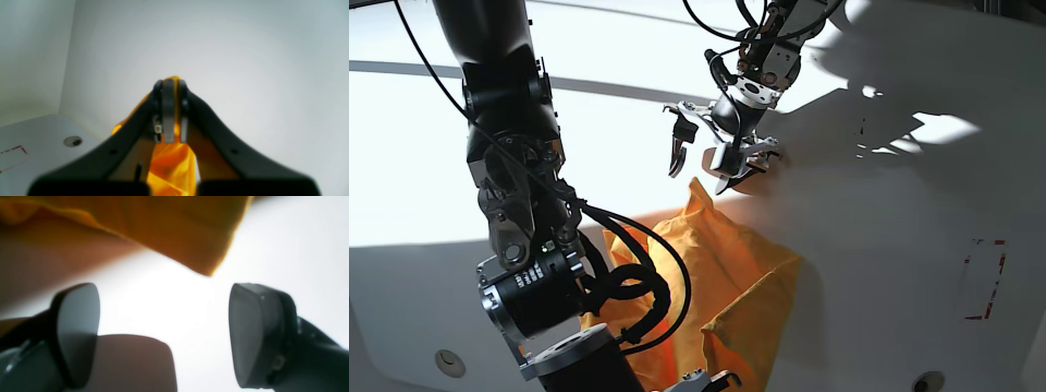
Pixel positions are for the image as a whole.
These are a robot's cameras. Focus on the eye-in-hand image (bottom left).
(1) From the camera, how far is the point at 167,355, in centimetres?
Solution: 11.9
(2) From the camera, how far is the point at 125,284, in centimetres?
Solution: 13.2
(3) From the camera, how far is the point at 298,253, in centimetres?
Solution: 16.0
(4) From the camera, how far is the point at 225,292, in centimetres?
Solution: 14.0
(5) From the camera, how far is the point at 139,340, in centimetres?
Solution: 12.0
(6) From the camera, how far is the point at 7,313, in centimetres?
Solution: 11.4
